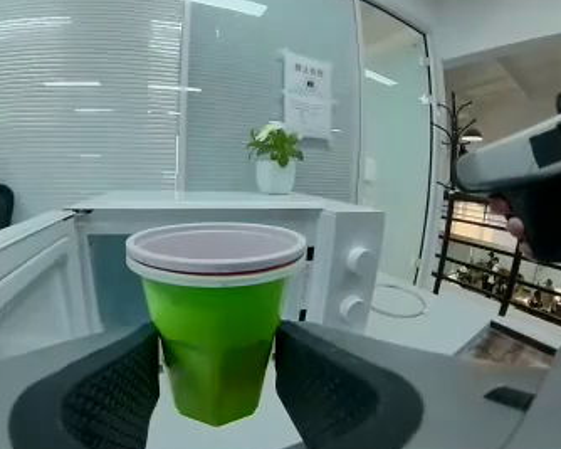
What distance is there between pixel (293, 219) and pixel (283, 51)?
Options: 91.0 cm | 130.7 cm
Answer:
130.7 cm
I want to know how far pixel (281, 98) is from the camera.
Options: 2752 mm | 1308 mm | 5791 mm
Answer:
1308 mm
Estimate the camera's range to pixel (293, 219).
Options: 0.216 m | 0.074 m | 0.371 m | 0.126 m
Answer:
0.371 m
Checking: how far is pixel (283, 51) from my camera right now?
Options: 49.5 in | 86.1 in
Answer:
49.5 in
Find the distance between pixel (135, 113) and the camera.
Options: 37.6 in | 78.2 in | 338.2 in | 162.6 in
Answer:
37.6 in
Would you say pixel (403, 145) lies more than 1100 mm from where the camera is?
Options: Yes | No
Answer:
Yes
